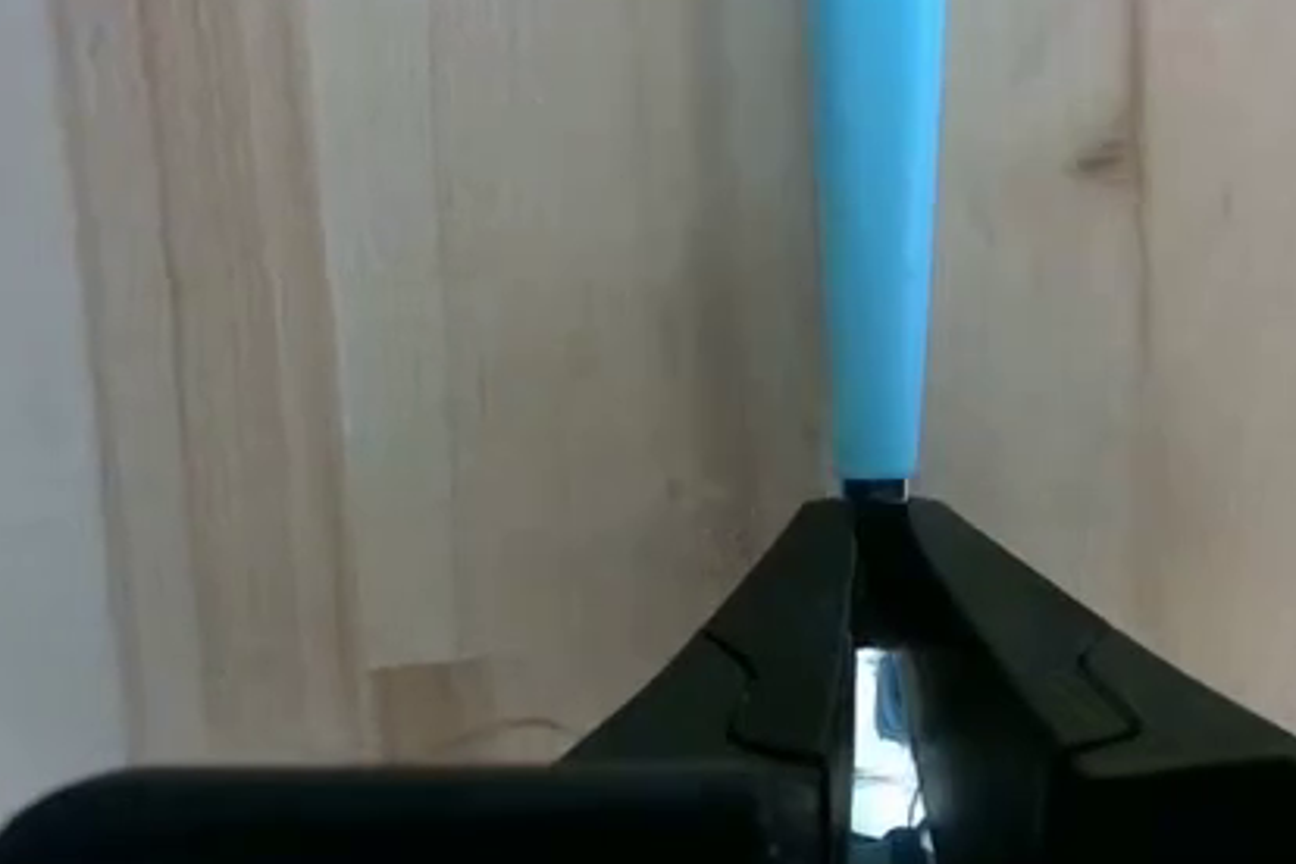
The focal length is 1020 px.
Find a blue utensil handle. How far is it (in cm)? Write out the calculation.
Position in the image: (859, 167)
Opposite edges: (818, 154), (937, 154)
Apparent size = 937 − 818 = 119 px
True size ≈ 1.2 cm
Distance = focal length × true size ÷ apparent size = 1020 × 1.2 ÷ 119 = 10.3 cm
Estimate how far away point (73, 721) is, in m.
0.111
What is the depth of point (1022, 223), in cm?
11.3
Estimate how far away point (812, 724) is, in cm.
6.3
